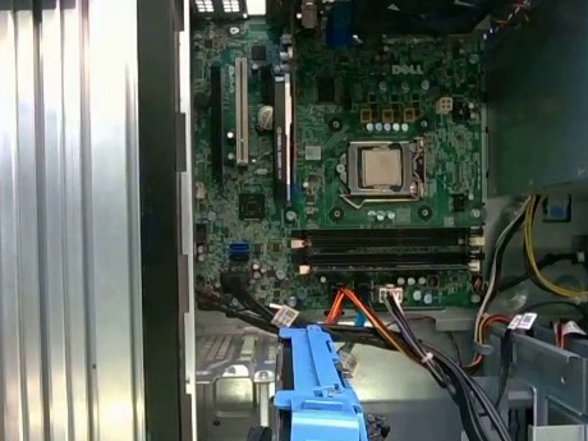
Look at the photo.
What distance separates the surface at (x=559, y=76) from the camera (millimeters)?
334 millimeters, roughly.

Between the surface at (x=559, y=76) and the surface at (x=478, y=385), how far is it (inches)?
About 8.6 inches, straight-line.

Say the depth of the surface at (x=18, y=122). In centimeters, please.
Around 43.5 centimeters.

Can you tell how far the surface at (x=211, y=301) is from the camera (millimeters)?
Around 381 millimeters.

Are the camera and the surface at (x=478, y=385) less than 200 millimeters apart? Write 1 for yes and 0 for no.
0

